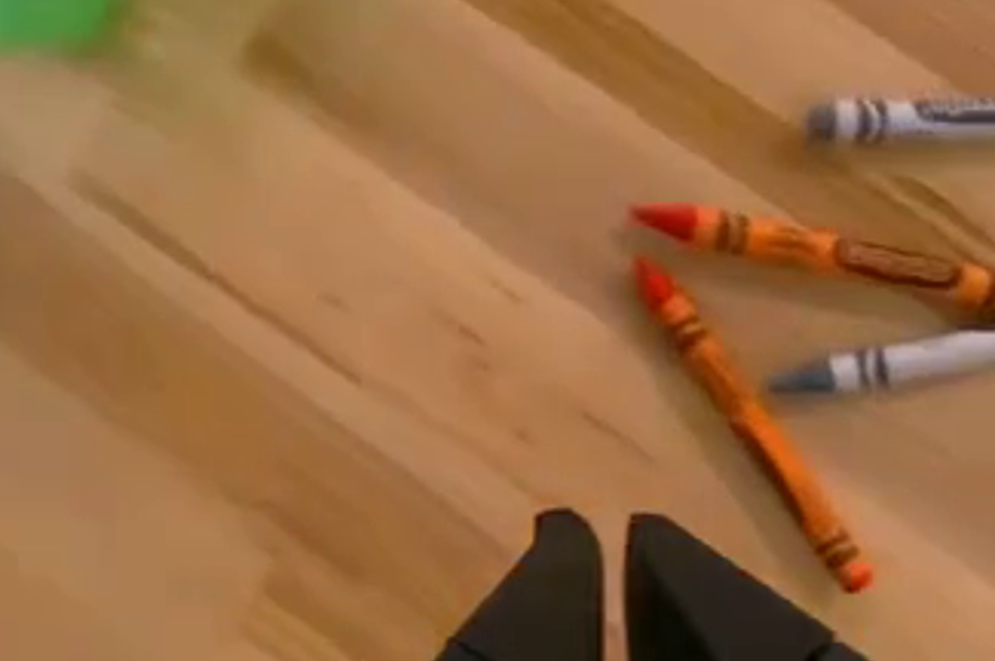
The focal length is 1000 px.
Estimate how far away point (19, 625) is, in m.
0.259
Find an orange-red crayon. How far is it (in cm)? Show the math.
Position in the image: (675, 310)
Edge pixels: (640, 259), (863, 585)
Apparent span = √((863 - 640)² + (585 - 259)²) = 395 px
Actual span ≈ 9.1 cm
Distance from the camera = focal length × actual span / apparent span = 1000 × 9.1 / 395 = 23.0 cm
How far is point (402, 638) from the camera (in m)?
0.249
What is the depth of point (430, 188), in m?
0.237
